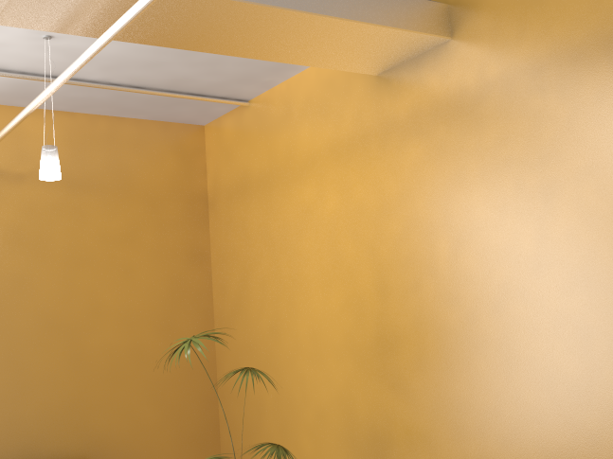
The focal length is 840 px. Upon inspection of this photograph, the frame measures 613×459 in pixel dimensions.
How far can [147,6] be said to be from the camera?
4.89 metres

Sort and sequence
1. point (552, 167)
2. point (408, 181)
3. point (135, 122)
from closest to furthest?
point (552, 167) → point (408, 181) → point (135, 122)

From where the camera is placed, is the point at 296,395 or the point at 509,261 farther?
the point at 296,395

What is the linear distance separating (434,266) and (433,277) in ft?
0.31

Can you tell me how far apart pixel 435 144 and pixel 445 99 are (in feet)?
1.21

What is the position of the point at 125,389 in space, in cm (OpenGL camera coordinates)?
(-196, -174, -930)

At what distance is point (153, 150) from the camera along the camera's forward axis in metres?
9.89

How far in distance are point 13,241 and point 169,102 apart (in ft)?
7.15

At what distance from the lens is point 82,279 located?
363 inches

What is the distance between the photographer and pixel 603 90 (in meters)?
5.41

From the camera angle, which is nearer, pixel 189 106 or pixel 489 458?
pixel 489 458

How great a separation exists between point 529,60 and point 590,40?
1.79 feet

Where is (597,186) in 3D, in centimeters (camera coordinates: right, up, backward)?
(192, 28, -544)

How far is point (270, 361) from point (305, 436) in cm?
95

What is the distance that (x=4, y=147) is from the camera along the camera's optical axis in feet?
29.5

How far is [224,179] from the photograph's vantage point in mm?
9859

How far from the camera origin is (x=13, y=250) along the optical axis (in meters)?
8.88

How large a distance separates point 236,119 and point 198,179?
97 centimetres

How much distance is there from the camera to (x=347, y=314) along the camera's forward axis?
25.5ft

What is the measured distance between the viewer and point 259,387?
9.09 m

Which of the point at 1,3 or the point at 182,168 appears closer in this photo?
the point at 1,3

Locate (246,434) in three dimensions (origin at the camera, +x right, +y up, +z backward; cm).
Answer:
(-65, -225, -929)

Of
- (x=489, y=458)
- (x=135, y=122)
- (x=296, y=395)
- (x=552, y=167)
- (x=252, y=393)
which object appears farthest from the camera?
(x=135, y=122)
